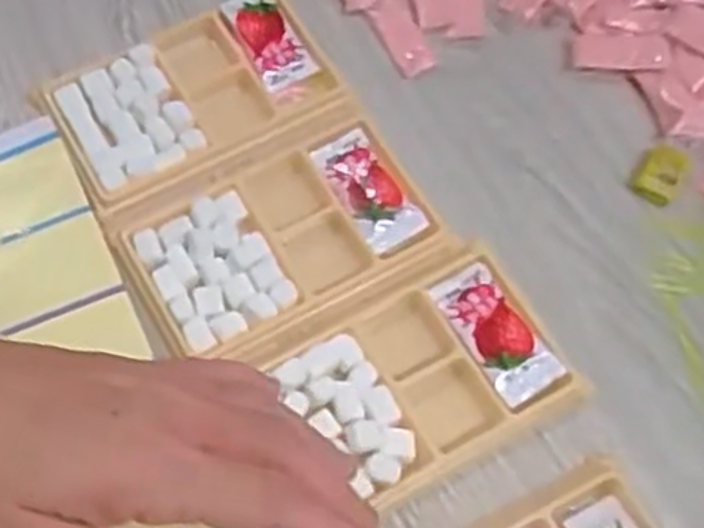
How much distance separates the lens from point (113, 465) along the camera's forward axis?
0.907 feet

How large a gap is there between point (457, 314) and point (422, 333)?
0.68 inches

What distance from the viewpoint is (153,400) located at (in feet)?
0.985

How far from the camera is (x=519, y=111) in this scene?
49.2 cm

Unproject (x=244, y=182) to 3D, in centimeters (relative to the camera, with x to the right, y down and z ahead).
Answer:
(-4.9, -3.7, 44.3)

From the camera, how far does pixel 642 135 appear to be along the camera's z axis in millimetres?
501

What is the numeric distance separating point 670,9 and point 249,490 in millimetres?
346

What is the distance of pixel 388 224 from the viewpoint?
0.443 metres

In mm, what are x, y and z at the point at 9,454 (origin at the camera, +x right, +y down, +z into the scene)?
(-96, 54, 271)

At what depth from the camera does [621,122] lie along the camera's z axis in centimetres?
50.1

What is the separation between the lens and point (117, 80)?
446mm

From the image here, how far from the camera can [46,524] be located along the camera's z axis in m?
0.272

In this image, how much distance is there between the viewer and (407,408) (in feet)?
1.371

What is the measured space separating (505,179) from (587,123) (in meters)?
0.053

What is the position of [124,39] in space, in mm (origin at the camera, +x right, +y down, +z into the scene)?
(-110, -109, 466)

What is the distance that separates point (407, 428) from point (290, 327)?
0.061 meters

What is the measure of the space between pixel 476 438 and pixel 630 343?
0.290ft
